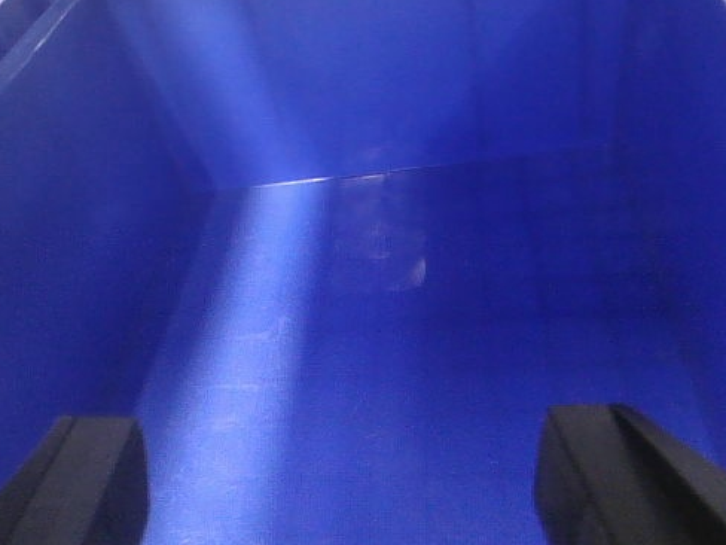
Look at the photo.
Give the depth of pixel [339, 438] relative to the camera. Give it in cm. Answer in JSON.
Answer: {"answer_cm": 37.3}
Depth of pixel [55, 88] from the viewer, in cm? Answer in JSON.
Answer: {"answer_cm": 39.5}
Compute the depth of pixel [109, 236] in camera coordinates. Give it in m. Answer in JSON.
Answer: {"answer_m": 0.432}
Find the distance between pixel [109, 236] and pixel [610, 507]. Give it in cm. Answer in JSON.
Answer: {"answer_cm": 38.8}
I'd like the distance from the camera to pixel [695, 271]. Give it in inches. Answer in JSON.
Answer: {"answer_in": 14.2}
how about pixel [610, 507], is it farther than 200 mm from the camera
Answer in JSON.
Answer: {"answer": false}
